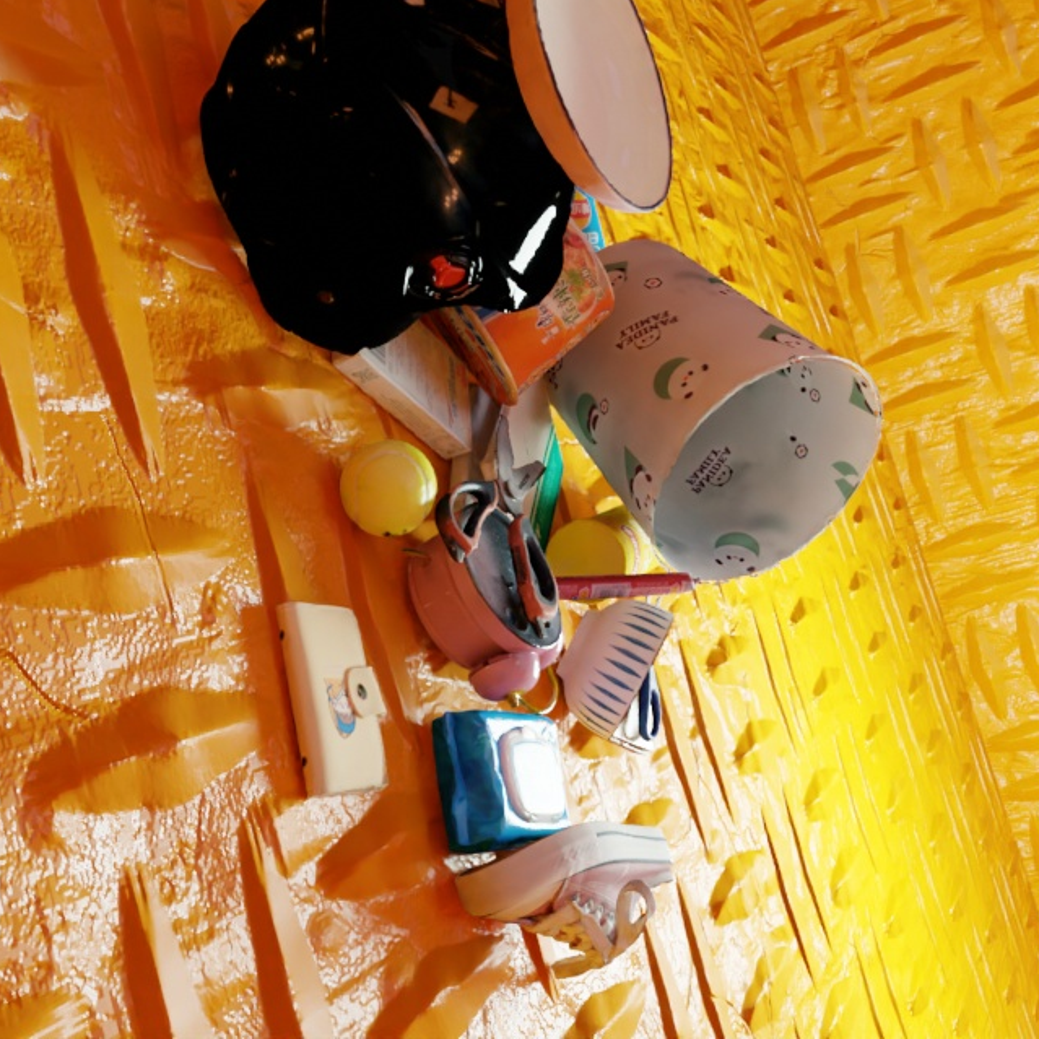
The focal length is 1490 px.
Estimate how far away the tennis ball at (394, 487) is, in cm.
99.7
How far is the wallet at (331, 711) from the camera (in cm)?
90.5
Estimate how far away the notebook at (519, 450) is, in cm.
125.3
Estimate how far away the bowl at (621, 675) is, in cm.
122.0
